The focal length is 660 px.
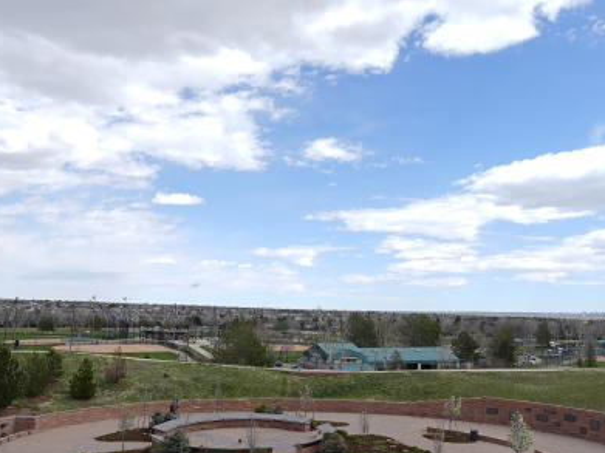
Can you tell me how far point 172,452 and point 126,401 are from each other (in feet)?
42.5

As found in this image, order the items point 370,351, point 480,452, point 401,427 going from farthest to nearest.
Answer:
1. point 370,351
2. point 401,427
3. point 480,452

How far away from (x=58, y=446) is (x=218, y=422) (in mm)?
7312

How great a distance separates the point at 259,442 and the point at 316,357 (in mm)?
43335

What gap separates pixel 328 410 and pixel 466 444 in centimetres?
946

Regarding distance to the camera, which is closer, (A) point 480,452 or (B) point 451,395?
(A) point 480,452

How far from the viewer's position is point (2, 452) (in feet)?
89.5

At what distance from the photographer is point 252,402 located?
3642 centimetres

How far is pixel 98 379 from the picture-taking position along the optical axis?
40.5 m

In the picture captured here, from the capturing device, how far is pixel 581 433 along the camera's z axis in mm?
29647

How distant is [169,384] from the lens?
4047cm

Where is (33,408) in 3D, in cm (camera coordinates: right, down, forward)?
(-1312, 899, 3520)

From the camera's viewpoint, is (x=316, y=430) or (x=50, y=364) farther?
(x=50, y=364)

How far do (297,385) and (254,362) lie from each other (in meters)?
18.0

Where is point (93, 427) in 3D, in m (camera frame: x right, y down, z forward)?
(-9.59, 9.39, 33.12)

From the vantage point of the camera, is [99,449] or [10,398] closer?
[99,449]

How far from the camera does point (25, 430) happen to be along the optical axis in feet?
103

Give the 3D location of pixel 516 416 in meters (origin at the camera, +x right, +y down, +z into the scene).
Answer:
(7.42, 6.54, 22.79)

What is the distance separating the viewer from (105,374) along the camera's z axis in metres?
40.8

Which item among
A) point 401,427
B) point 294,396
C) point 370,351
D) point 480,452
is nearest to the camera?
point 480,452

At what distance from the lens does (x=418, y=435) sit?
100ft

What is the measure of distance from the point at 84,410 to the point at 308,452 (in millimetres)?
12731

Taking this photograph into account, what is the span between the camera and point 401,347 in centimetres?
7782
